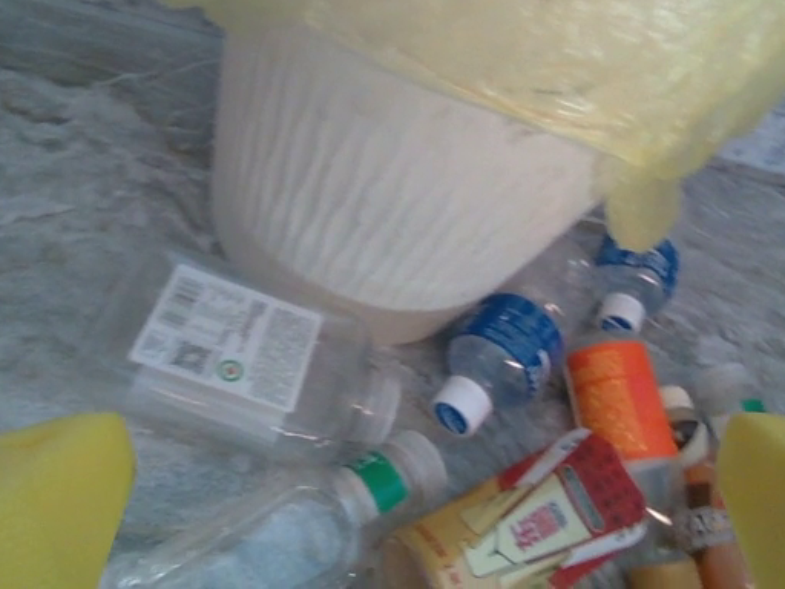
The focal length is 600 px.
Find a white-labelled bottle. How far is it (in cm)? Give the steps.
Pixel: (279, 378)
Opposite edges: (106, 311), (391, 424)
Apparent size = √((391 - 106)² + (424 - 311)²) = 307 px
Actual size ≈ 16.0 cm
Distance from the camera = focal length · actual size / apparent size = 600 · 16.0 / 307 = 31.3 cm
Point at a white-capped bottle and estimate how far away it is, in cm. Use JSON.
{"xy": [508, 344], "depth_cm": 36.6}
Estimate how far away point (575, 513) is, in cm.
31.5
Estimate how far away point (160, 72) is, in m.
0.469
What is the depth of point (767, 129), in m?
0.688
